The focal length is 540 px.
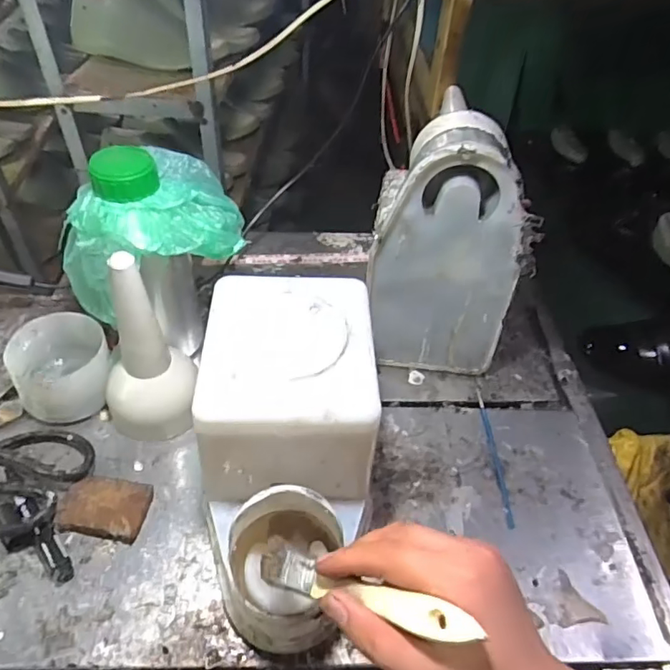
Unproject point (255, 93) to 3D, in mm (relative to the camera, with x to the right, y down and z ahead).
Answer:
(-179, -546, 1231)

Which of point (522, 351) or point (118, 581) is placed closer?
point (118, 581)

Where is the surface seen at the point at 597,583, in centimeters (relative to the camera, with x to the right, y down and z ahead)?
(22.1, 20.9, 45.9)

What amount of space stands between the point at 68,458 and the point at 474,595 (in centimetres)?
39.9

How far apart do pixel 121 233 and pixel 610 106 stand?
2.925 ft

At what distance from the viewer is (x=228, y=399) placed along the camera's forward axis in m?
0.377

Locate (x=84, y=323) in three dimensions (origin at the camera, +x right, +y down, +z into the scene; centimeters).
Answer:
(-25.4, -1.2, 55.2)

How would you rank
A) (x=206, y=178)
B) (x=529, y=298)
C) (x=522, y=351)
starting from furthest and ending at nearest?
(x=529, y=298) → (x=522, y=351) → (x=206, y=178)

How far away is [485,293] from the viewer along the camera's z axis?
0.536m

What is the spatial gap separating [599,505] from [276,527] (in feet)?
0.982

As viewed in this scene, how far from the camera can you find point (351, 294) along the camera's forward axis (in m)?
0.453

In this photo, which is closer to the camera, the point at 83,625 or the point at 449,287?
the point at 83,625

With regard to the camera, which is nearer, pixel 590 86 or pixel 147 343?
pixel 147 343

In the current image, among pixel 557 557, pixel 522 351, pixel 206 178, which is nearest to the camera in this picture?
pixel 557 557

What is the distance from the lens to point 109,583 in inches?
17.04

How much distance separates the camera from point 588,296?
86.2 centimetres

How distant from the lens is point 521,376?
0.611 m

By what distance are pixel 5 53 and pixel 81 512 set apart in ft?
4.197

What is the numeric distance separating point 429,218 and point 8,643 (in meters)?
0.473

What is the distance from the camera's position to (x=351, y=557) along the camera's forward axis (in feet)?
0.985

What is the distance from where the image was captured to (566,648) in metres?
0.425

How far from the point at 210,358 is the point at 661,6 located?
0.992 metres

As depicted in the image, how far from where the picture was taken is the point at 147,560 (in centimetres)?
44.8
